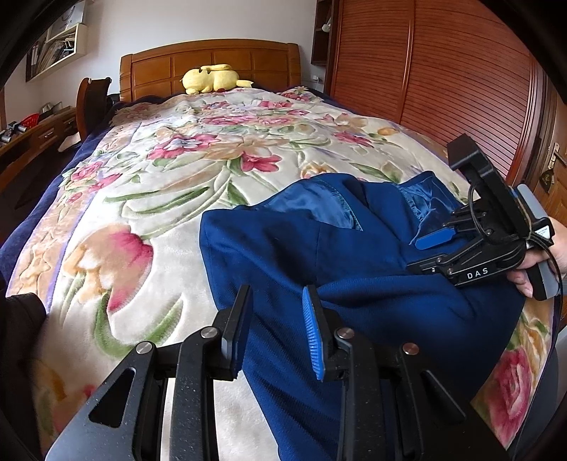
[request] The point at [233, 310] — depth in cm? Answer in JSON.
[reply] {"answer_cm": 9.1}
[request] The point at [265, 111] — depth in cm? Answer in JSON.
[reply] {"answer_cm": 89.7}
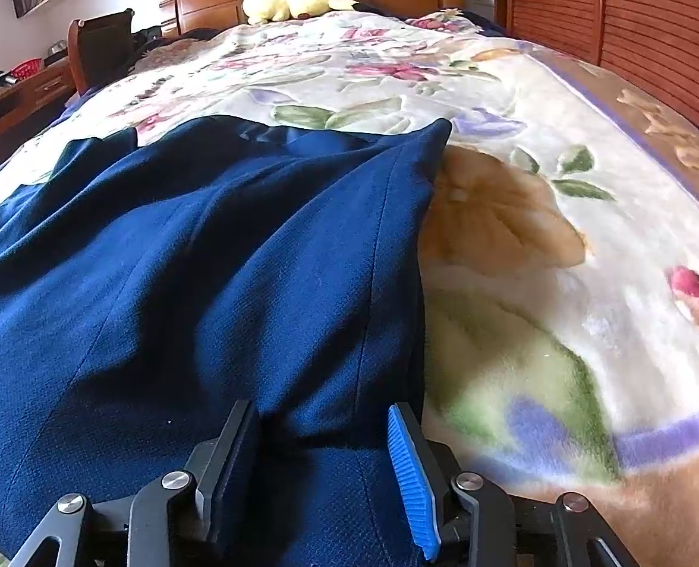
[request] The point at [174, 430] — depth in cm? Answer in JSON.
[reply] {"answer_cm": 10.3}
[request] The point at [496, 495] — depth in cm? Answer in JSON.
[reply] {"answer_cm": 6.4}
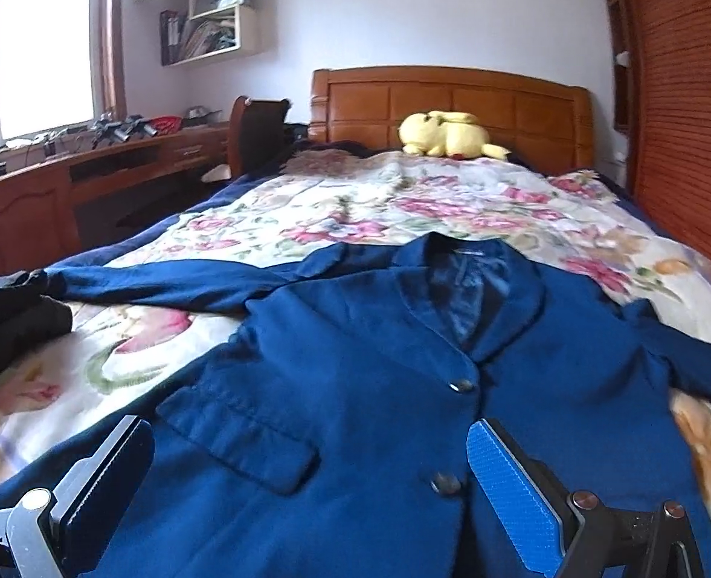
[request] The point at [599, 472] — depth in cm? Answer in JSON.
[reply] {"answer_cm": 19.9}
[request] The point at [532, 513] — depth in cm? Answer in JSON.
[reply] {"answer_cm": 6.7}
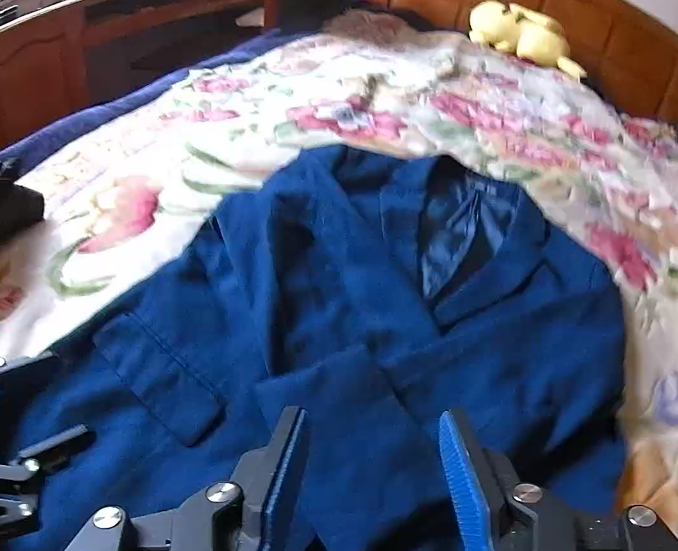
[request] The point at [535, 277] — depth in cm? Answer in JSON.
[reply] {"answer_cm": 41.1}
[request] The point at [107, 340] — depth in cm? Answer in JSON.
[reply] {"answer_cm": 30.3}
